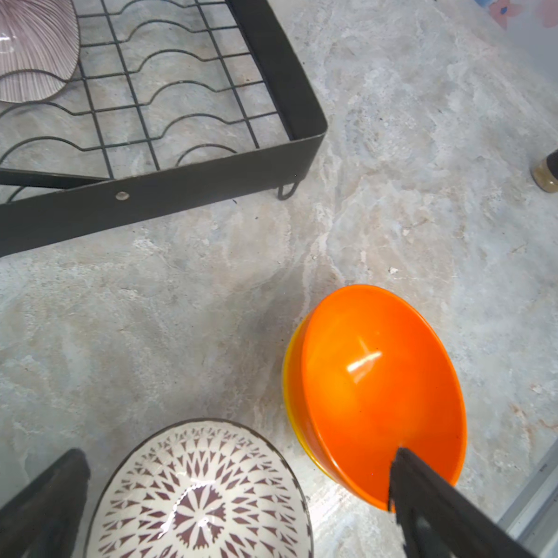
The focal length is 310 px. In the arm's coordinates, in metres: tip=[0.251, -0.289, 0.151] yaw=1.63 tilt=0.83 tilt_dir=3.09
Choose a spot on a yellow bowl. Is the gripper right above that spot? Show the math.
Yellow bowl: pixel (287, 387)
Going straight down, the gripper lands at: (216, 438)
Gap right in the picture ≈ 0.040 m
Gap up in the picture ≈ 0.026 m
Picture right, in the arm's axes = (cos(yaw), sin(yaw)) = (cos(1.63), sin(1.63)) = (-0.059, 0.998)
Picture up, in the arm's axes = (-sin(yaw), cos(yaw)) = (-0.998, -0.059)
Move = gap right × picture right + gap up × picture up = 0.040 × (-0.059, 0.998) + 0.026 × (-0.998, -0.059) = (-0.028, 0.038) m
Target = tip + move = (0.251, -0.289) + (-0.028, 0.038) = (0.223, -0.251) m
Length of the move = √((-0.028)² + 0.038²) = 0.047 m
Lined up (within 0.02 m)? 0.047 ≥ 0.02, so no
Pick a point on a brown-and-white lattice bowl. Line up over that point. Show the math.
Brown-and-white lattice bowl: pixel (201, 494)
Going straight down, the gripper lands at: (216, 438)
Gap right in the picture ≈ -0.008 m
Gap up in the picture ≈ -0.033 m
Picture right, in the arm's axes = (cos(yaw), sin(yaw)) = (cos(1.63), sin(1.63)) = (-0.059, 0.998)
Picture up, in the arm's axes = (-sin(yaw), cos(yaw)) = (-0.998, -0.059)
Move = gap right × picture right + gap up × picture up = -0.008 × (-0.059, 0.998) + (-0.033) × (-0.998, -0.059) = (0.033, -0.006) m
Target = tip + move = (0.251, -0.289) + (0.033, -0.006) = (0.284, -0.295) m
Length of the move = √(0.033² + (-0.006)²) = 0.034 m
Already lined up (within 0.02 m)? 0.034 ≥ 0.02, so no
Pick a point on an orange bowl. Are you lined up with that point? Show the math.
Orange bowl: pixel (375, 387)
Going straight down, the gripper lands at: (216, 438)
Gap right in the picture ≈ 0.110 m
Gap up in the picture ≈ 0.028 m
Picture right, in the arm's axes = (cos(yaw), sin(yaw)) = (cos(1.63), sin(1.63)) = (-0.059, 0.998)
Picture up, in the arm's axes = (-sin(yaw), cos(yaw)) = (-0.998, -0.059)
Move = gap right × picture right + gap up × picture up = 0.110 × (-0.059, 0.998) + 0.028 × (-0.998, -0.059) = (-0.034, 0.108) m
Target = tip + move = (0.251, -0.289) + (-0.034, 0.108) = (0.217, -0.181) m
Length of the move = √((-0.034)² + 0.108²) = 0.113 m
Lined up (within 0.02 m)? 0.113 ≥ 0.02, so no
